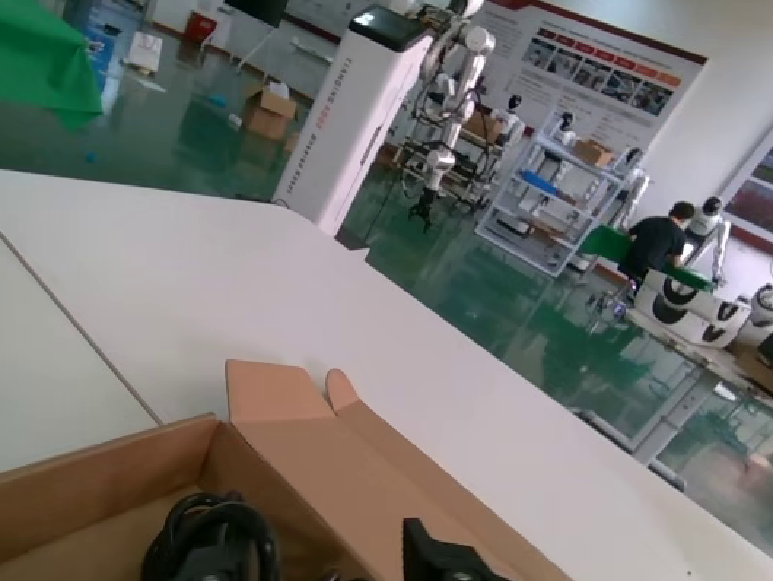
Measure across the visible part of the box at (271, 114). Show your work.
Real size ≈ 48.2 cm
Edge pixels: (247, 104), (290, 122)
Size in pixels = √((290 − 247)² + (122 − 104)²) = 47 px
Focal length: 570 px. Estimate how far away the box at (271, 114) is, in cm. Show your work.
Distance from the camera = focal length × real size ÷ size in pixels = 570 × 48.2 ÷ 47 = 584.6 cm
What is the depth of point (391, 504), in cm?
40.9
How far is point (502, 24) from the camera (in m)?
6.260
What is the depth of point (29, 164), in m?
2.845
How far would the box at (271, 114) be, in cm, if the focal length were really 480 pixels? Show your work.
Distance from the camera = focal length × real size ÷ size in pixels = 480 × 48.2 ÷ 47 = 492.3 cm
